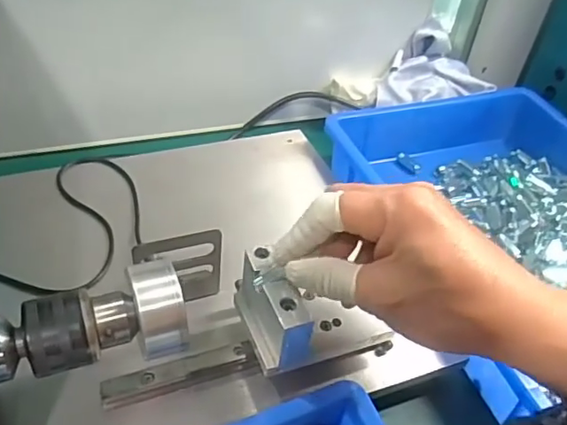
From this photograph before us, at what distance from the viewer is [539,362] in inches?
10.54

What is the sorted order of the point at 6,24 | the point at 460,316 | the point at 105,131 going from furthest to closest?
the point at 105,131 → the point at 6,24 → the point at 460,316

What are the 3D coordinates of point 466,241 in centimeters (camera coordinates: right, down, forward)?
(9.1, 1.4, 27.9)

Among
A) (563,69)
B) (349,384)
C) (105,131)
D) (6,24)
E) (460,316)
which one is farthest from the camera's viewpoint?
(563,69)

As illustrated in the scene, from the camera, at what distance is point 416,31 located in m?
0.60

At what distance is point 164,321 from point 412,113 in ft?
1.29

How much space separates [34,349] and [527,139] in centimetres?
53.6

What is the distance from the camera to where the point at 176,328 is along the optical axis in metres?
0.29

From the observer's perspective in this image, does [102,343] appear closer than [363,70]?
Yes

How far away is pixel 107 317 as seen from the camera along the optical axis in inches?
11.45

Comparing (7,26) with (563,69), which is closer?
(7,26)

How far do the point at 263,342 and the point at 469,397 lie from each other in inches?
6.56

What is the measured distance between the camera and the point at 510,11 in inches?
25.05

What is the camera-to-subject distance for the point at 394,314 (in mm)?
279

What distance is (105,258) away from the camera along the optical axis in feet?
1.39

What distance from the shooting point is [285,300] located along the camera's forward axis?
1.051 feet

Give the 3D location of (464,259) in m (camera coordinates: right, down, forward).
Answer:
(0.087, 0.023, 0.272)

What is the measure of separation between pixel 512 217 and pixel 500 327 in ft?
0.84

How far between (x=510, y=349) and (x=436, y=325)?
0.116ft

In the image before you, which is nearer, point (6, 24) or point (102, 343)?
point (102, 343)

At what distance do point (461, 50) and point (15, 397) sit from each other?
23.09 inches

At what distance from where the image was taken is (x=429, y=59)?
2.033 ft

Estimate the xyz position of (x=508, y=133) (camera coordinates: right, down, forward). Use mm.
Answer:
(249, -88, 629)
